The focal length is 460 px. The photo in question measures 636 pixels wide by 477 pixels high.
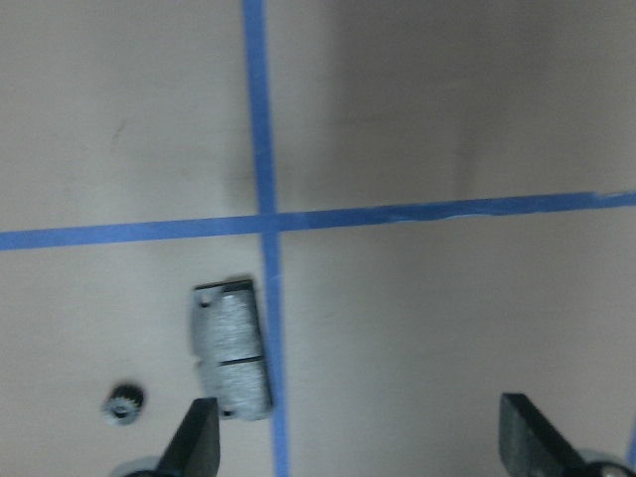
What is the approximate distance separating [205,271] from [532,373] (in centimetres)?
21.1

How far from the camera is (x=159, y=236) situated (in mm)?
246

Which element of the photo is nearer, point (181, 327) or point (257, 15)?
point (257, 15)

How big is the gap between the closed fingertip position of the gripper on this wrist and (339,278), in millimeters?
106

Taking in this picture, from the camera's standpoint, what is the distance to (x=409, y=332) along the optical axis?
0.28 metres

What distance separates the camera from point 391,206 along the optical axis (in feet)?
0.81

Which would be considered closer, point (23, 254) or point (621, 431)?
point (23, 254)

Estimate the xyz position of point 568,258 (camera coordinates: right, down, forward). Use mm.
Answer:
(143, 11, 264)

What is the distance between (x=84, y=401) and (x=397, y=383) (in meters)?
0.19

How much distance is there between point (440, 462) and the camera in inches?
12.27

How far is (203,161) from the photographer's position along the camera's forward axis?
0.767 feet

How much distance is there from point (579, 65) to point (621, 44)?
0.86 inches

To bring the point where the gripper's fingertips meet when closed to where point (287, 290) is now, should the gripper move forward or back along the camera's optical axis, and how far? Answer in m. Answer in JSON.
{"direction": "forward", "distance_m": 0.101}

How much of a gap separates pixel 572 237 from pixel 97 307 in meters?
0.27

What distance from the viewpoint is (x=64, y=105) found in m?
0.22

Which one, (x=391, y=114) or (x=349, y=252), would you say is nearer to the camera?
(x=391, y=114)

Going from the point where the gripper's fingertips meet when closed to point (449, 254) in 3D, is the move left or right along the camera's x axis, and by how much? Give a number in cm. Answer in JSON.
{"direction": "right", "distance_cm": 6.0}

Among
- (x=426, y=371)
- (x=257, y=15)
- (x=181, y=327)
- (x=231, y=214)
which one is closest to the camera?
(x=257, y=15)

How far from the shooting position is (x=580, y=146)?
242mm

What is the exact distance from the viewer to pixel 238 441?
29.6 centimetres

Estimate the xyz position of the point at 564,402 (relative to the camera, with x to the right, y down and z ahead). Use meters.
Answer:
(0.160, 0.106, 0.301)

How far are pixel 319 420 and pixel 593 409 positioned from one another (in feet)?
0.60

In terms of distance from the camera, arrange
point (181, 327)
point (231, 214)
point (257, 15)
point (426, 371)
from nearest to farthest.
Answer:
point (257, 15) → point (231, 214) → point (181, 327) → point (426, 371)

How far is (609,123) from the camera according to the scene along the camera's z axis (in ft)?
0.78

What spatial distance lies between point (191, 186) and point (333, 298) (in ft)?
0.33

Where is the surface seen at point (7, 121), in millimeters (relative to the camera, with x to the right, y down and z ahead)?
(-151, -57, 222)

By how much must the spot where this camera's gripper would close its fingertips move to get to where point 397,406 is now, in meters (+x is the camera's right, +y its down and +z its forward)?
(0.036, 0.049, 0.133)
